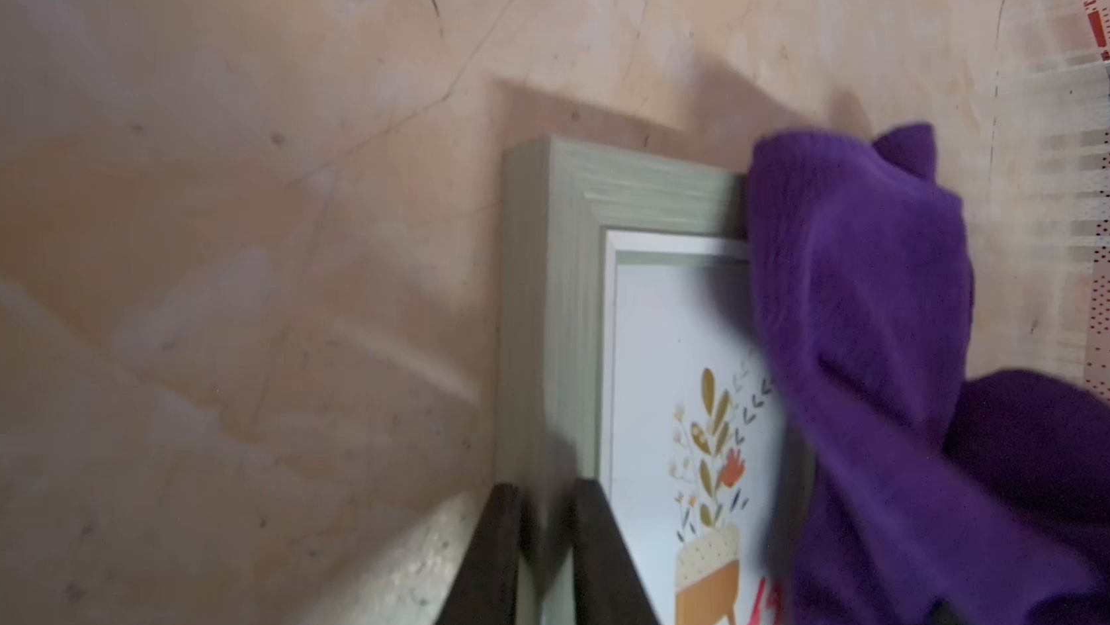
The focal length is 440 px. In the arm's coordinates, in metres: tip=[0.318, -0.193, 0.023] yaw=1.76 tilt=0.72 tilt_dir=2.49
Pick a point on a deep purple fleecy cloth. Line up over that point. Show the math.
Deep purple fleecy cloth: at (1022, 524)
Going straight down, the gripper lands at: (539, 505)
Gap right in the image ~ 0.095 m
Gap up in the image ~ -0.008 m
Image right, in the arm's axes = (cos(yaw), sin(yaw)) = (cos(1.76), sin(1.76)) = (-0.188, 0.982)
Image up, in the arm's axes = (-sin(yaw), cos(yaw)) = (-0.982, -0.188)
Move = gap right * image right + gap up * image up = 0.095 * (-0.188, 0.982) + (-0.008) * (-0.982, -0.188) = (-0.010, 0.095) m
Goal = tip + move = (0.318, -0.193) + (-0.010, 0.095) = (0.308, -0.098) m
Distance to move = sqrt((-0.010)**2 + 0.095**2) = 0.096 m
Lined up already (within 0.02 m)? 0.096 >= 0.02, so no
